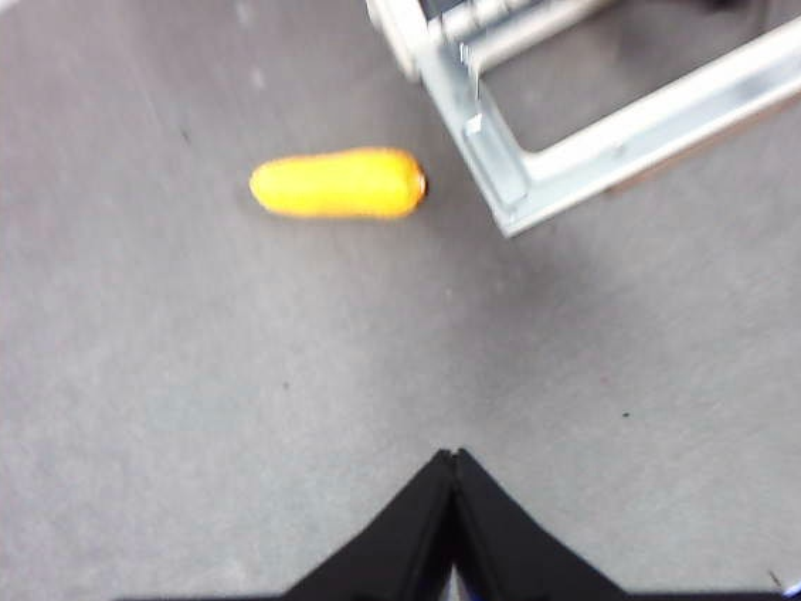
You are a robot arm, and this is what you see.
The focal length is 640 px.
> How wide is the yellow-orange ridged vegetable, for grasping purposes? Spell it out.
five centimetres
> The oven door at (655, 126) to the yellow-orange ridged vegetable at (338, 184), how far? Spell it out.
twenty-one centimetres
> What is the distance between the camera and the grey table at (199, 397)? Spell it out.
forty-eight centimetres
